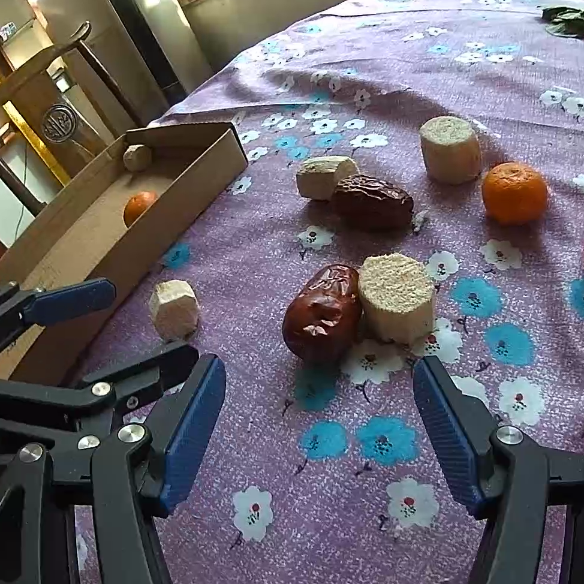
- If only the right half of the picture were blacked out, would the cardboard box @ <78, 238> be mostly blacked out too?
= no
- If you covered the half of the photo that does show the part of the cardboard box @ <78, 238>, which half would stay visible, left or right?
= right
